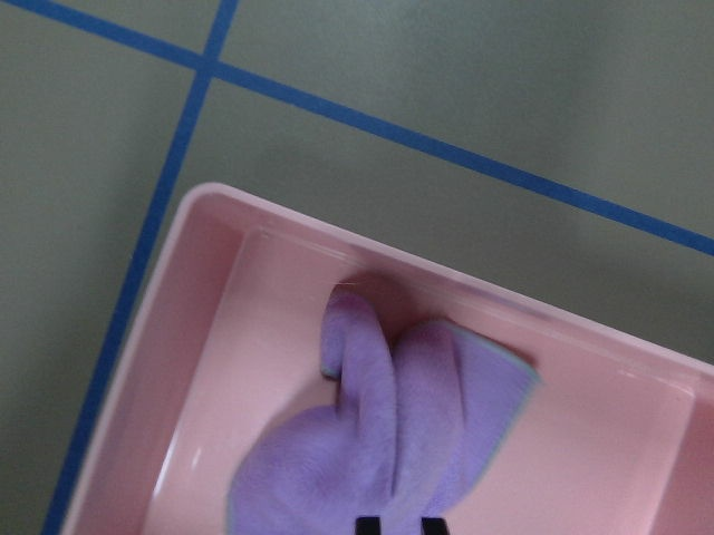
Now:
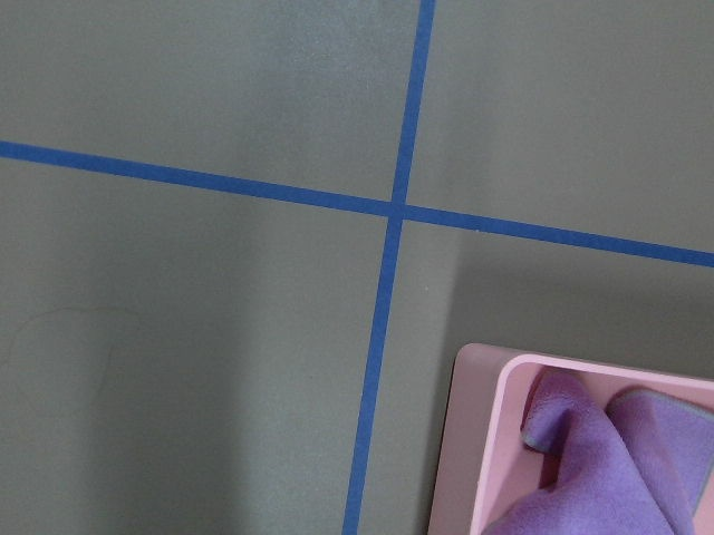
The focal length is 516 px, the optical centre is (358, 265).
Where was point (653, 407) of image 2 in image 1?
[449, 340]
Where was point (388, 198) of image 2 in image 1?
[200, 50]
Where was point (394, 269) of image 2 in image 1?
[192, 129]
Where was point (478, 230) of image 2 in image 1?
[294, 105]
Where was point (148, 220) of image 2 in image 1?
out of view
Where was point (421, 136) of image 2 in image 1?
out of view
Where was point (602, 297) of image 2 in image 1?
[422, 208]
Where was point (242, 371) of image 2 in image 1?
[5, 205]
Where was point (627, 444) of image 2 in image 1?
[399, 365]
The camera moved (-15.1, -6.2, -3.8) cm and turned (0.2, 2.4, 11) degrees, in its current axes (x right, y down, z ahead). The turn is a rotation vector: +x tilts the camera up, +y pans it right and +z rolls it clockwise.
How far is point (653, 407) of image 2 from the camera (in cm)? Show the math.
In image 1: (449, 340)
Lens distortion: small
Without the rotation = (449, 340) rotated by (-0.2, -2.4, -11) degrees = (440, 325)
Shift in x = 440 - 653 = -213 px
Pixels from centre = 440 - 358 = 82 px
Depth = (focal length · move right - pixels from centre · move ahead) / shift = (516 · (-15.1) - 82 · (-3.8)) / (-213) = (-7791.6 - (-311.6)) / (-213) = -7480 / (-213) = 35.1 cm
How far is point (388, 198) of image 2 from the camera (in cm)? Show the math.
In image 1: (200, 50)
Lens distortion: small
Without the rotation = (200, 50) rotated by (-0.2, -2.4, -11) degrees = (138, 85)
Shift in x = 138 - 388 = -250 px
Pixels from centre = 138 - 358 = -220 px
Depth = (focal length · move right - pixels from centre · move ahead) / shift = (516 · (-15.1) - (-220) · (-3.8)) / (-250) = (-7791.6 - 836) / (-250) = -8627.6 / (-250) = 34.5 cm
